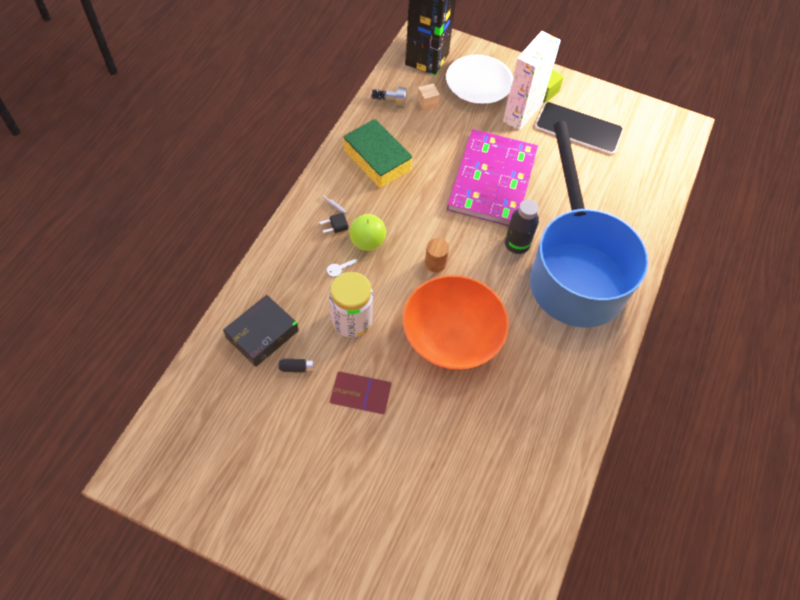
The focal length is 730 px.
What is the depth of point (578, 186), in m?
1.197
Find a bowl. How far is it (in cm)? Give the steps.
Location: (455, 322)
Edge pixels: (411, 344), (499, 300)
Span in pixels = √((499 - 411)² + (344 - 300)²) = 98 px
Real span ≈ 15.8 cm
Depth = focal length × real span / span in pixels = 730 × 15.8 / 98 = 117.7 cm
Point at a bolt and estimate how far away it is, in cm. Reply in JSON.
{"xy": [391, 96], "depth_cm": 138.3}
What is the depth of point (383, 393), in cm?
111.0
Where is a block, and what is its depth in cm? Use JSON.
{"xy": [428, 97], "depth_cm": 137.8}
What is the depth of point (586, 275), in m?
1.227
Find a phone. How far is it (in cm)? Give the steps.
Location: (581, 128)
Edge pixels: (540, 115), (619, 141)
Span in pixels = √((619 - 540)² + (141 - 115)²) = 83 px
Real span ≈ 15.6 cm
Depth = focal length × real span / span in pixels = 730 × 15.6 / 83 = 137.2 cm
